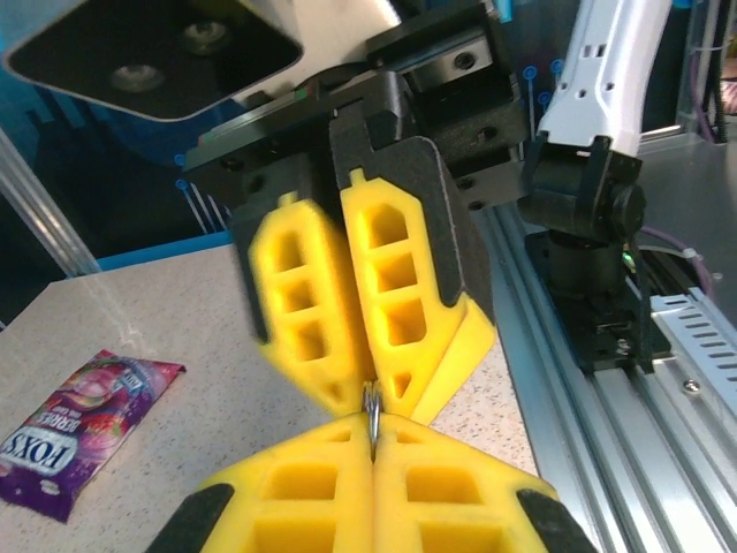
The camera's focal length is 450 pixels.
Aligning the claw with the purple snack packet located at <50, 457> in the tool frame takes 11 inches to the left and 10 inches down.
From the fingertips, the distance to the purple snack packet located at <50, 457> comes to 17 inches.
